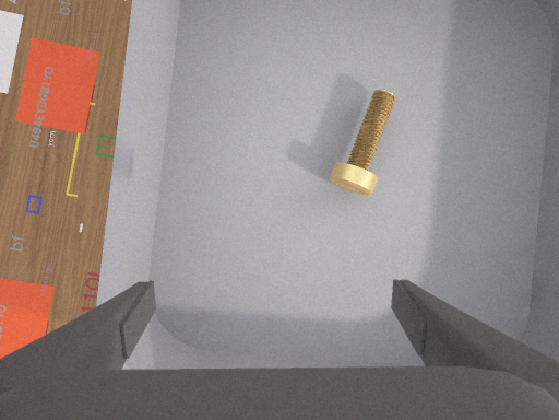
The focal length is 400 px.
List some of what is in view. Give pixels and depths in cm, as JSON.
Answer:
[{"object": "bolt", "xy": [365, 148], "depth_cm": 26.2}, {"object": "bin", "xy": [269, 150], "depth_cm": 27.7}]

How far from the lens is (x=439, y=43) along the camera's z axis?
0.293m

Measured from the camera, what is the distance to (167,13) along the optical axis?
23.5 cm

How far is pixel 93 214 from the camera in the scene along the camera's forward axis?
0.874ft

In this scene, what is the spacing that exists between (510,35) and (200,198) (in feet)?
0.852

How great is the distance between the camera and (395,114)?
0.288m

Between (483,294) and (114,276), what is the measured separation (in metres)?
0.254

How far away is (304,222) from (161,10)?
156mm

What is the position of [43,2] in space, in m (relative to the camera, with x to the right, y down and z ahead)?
(-0.157, -0.137, 0.264)

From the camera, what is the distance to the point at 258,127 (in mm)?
277

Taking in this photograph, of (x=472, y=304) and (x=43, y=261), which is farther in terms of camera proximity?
(x=472, y=304)

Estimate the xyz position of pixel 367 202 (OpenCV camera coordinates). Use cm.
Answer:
(6.3, -0.5, 28.5)

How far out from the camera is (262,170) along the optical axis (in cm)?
27.7

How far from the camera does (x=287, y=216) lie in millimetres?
278

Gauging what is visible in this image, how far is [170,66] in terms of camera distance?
0.262 meters

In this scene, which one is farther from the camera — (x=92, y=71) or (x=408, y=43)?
(x=408, y=43)

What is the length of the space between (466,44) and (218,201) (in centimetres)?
21.6
